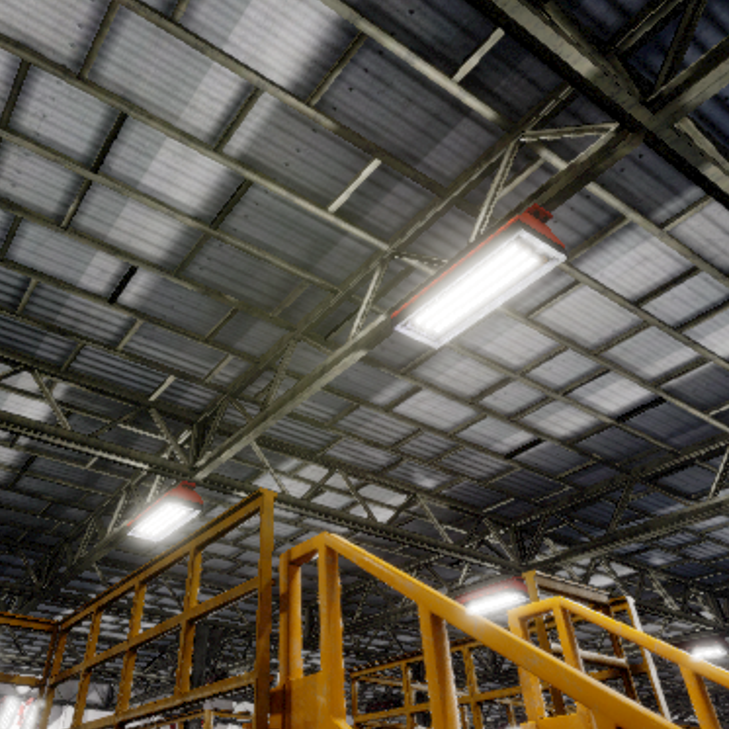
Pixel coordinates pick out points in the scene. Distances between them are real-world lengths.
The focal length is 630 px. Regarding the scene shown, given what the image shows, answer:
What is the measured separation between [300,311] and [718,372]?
6.34 meters

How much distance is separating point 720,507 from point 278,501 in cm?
720

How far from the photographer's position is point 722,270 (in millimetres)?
8236

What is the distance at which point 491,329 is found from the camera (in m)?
8.88

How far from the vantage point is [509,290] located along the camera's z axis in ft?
19.6

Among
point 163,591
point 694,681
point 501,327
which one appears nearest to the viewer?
point 694,681

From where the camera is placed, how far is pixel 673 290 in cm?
848

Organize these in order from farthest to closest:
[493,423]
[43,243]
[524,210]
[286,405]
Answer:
[493,423] → [286,405] → [43,243] → [524,210]

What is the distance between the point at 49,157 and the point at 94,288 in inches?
82.0

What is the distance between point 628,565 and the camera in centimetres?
1666

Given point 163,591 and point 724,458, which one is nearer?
point 724,458

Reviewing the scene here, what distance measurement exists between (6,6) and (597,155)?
511cm

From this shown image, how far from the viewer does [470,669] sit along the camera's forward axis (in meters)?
7.27

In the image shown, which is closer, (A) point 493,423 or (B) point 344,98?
(B) point 344,98

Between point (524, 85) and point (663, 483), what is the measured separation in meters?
9.78

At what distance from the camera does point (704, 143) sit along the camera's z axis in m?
6.13

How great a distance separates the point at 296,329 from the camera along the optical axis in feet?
27.8

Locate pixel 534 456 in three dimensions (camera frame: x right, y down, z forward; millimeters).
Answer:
(2964, 1580, 12064)

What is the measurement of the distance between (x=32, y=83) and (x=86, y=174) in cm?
105

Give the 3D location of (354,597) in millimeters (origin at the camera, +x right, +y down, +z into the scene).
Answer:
(-441, 6571, 18801)

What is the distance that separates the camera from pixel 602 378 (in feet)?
33.0

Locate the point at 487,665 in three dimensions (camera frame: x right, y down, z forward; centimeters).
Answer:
(387, 989, 2269)

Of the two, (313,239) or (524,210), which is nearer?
(524,210)
